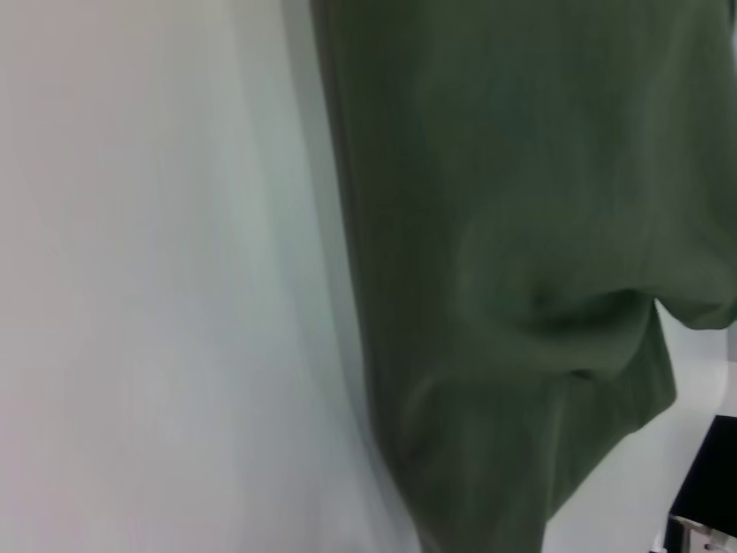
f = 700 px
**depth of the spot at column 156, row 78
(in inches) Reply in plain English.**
The camera is separated from the spot at column 156, row 78 by 5.1 in.

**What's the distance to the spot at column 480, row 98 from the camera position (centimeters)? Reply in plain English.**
The depth of the spot at column 480, row 98 is 17.3 cm.

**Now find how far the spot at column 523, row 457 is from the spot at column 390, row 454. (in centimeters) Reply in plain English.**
Taking depth into account, the spot at column 390, row 454 and the spot at column 523, row 457 are 6.0 cm apart.

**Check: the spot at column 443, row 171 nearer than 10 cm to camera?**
Nope

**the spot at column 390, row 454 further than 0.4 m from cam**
Nope

